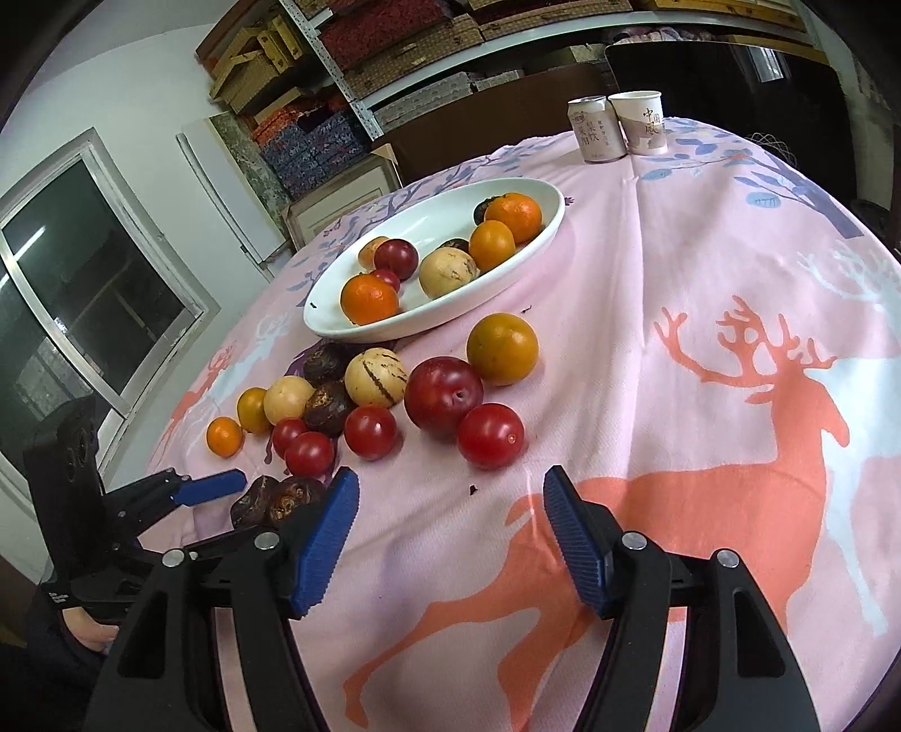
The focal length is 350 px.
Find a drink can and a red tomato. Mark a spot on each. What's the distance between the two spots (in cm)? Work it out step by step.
Drink can: at (596, 131), depth ≈ 32.7 cm
Red tomato: at (490, 435), depth ≈ 14.2 cm
Offset in the image plane ≈ 38.0 cm
Depth offset = 32.7 - 14.2 = 18.5 cm
Total distance = √(offset in the image plane² + depth offset²) = √(38.0² + 18.5²) = 42.3 cm
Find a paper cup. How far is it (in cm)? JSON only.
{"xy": [642, 121], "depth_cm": 28.6}
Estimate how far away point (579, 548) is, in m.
0.08
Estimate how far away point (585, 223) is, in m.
0.26
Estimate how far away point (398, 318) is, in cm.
20.8
